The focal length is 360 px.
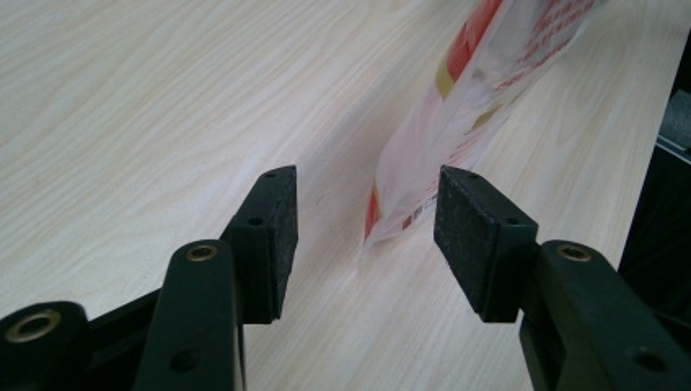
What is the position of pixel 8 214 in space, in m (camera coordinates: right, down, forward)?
(-0.187, 0.010, 0.196)

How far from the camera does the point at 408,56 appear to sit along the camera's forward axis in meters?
0.293

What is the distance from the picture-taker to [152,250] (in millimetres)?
196

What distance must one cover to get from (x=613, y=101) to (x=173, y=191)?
351mm

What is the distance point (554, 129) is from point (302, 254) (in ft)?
0.717

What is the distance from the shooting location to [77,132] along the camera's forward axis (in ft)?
0.735

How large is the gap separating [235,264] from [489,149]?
225 millimetres

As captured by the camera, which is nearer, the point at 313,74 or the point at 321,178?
the point at 321,178

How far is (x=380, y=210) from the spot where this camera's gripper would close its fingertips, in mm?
44

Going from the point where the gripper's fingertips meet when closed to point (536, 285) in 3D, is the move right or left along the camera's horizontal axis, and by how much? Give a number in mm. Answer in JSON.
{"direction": "right", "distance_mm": 31}

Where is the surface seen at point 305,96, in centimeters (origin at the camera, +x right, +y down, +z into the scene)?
(-2.9, -7.3, 25.9)

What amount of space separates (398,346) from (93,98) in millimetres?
251

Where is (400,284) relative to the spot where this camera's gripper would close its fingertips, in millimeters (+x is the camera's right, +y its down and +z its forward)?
(22, 49, 93)

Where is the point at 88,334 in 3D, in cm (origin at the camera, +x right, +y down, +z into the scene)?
(-4.5, 2.5, 6.2)

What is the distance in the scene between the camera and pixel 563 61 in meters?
0.314

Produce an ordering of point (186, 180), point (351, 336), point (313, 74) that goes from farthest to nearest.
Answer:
point (313, 74)
point (186, 180)
point (351, 336)

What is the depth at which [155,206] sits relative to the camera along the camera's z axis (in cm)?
20.8

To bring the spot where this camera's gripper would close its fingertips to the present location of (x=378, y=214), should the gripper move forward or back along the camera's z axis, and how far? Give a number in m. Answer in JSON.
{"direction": "forward", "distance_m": 0.046}

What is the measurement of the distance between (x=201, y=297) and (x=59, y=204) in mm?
196

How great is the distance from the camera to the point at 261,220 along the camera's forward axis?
0.082 metres

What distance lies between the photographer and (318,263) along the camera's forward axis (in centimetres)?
20.4

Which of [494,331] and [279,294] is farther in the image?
[494,331]

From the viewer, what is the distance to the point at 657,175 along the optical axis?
0.368 m

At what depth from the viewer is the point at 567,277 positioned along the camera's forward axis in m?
0.066

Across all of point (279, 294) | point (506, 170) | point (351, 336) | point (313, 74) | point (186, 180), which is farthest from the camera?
point (313, 74)

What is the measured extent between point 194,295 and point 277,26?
277mm

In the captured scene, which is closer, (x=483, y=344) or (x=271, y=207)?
(x=271, y=207)
